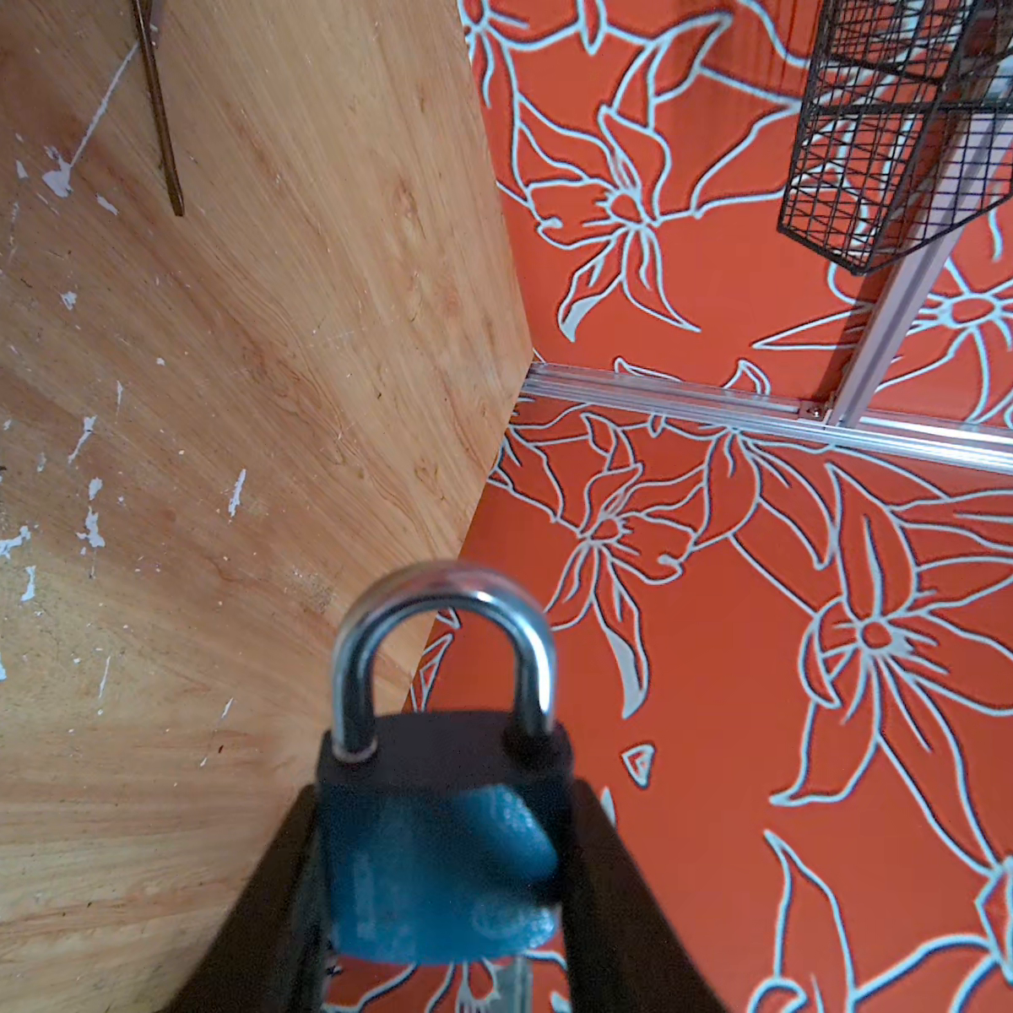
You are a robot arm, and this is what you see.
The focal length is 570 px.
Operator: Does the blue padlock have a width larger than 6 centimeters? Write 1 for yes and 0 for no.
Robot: 0
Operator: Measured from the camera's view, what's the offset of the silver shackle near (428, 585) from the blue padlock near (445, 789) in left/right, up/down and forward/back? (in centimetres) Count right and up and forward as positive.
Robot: -0.2, +2.8, -0.5
